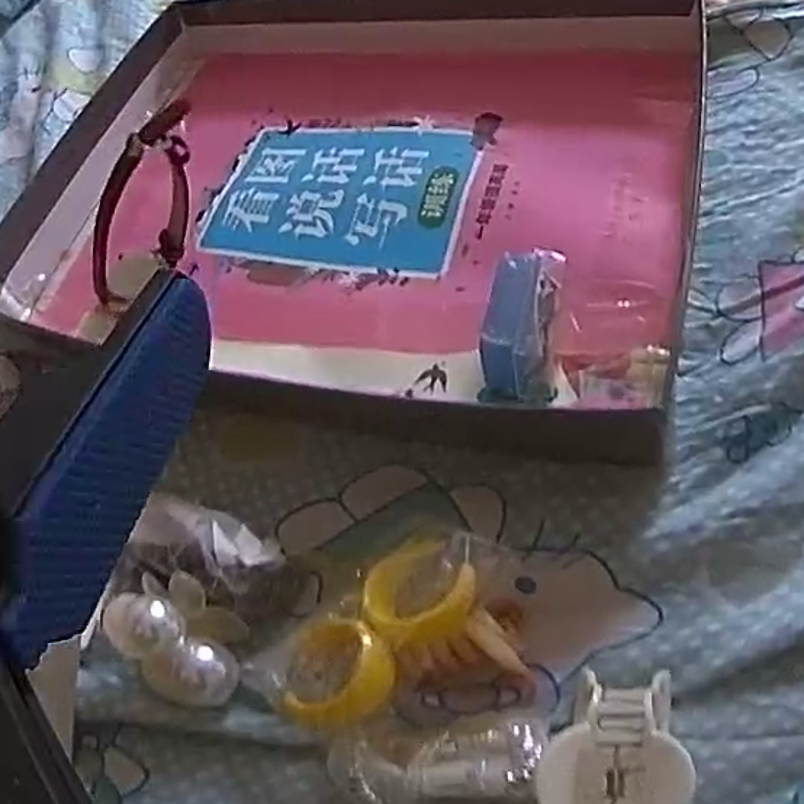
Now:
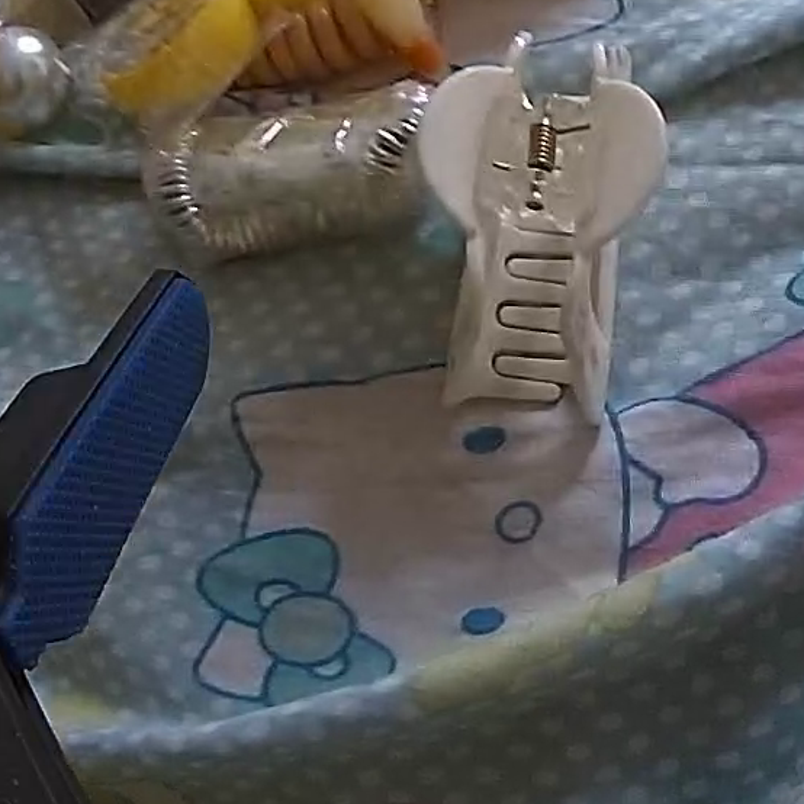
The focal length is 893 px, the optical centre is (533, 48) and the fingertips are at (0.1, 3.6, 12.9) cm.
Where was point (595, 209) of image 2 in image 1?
out of view
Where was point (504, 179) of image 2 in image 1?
[591, 803]
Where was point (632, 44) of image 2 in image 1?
[670, 654]
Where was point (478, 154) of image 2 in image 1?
[574, 793]
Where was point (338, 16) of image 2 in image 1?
[452, 644]
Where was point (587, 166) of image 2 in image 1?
[644, 793]
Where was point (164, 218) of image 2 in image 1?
[345, 789]
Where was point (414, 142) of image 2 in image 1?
[531, 784]
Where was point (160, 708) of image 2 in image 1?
out of view
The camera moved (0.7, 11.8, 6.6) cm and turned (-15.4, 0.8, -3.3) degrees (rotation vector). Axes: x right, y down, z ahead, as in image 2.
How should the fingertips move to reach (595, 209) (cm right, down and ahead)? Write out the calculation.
In image 1: out of view, so can't triangulate
Depth ≈ 13.6 cm
Right of the camera = (x - centre x) * depth / focal length = (595 - 533) * 13.6 / 893 = 0.9 cm
Down from the camera = (y - centre y) * depth / focal length = (209 - 48) * 13.6 / 893 = 2.5 cm
From the fingertips = (right, down, depth) - fingertips = (0.9, 2.5, 13.6) - (0.1, 3.6, 12.9) = (0.8, -1.1, 0.7) cm
If I closed now, would that point be between the fingertips? maybe
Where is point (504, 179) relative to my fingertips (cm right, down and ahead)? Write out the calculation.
In image 1: (591, 803)
Lens distortion: too large to triangulate
Depth ≈ 14.1 cm
Right of the camera = (x - centre x) * depth / focal length = (504 - 533) * 14.1 / 893 = -0.5 cm
Down from the camera = (y - centre y) * depth / focal length = (179 - 48) * 14.1 / 893 = 2.1 cm
From the fingertips = (right, down, depth) - fingertips = (-0.5, 2.1, 14.1) - (0.1, 3.6, 12.9) = (-0.6, -1.5, 1.2) cm
If I closed now, would that point be between the fingertips? no
